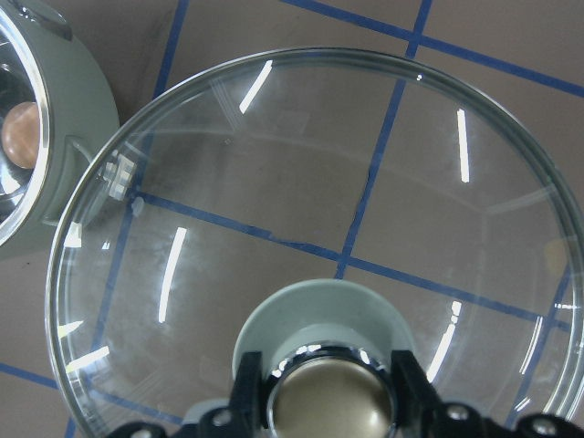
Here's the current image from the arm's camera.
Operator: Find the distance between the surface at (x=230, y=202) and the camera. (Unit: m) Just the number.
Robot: 0.441
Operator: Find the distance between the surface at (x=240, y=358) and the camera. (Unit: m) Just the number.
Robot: 0.160
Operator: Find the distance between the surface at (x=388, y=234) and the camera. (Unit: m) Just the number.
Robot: 0.450
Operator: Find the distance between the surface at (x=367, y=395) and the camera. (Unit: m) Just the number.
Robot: 0.131
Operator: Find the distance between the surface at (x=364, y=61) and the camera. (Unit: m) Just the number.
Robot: 0.196
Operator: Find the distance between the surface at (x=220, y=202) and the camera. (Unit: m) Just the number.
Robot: 0.439
